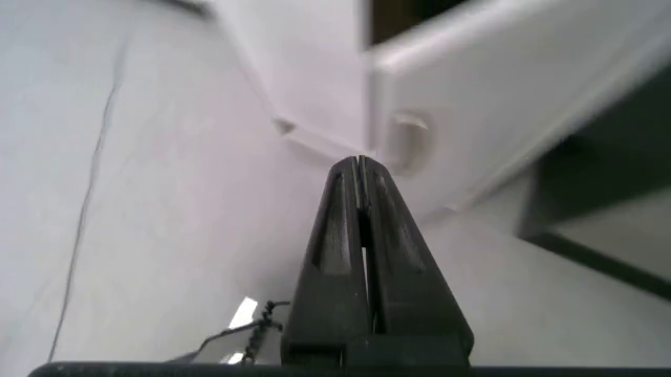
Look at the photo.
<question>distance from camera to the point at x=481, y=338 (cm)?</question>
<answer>approximately 75.3 cm</answer>
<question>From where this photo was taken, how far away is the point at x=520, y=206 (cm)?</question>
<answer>approximately 84.0 cm</answer>
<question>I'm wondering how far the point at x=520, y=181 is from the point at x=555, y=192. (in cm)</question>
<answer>approximately 10.8 cm</answer>
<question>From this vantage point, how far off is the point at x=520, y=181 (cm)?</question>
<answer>approximately 85.3 cm</answer>
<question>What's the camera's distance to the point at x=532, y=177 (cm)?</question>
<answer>approximately 85.5 cm</answer>
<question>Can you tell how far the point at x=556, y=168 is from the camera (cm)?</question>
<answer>approximately 77.9 cm</answer>
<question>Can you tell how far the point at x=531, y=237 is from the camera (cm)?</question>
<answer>approximately 79.9 cm</answer>
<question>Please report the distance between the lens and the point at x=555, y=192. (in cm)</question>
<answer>approximately 75.0 cm</answer>
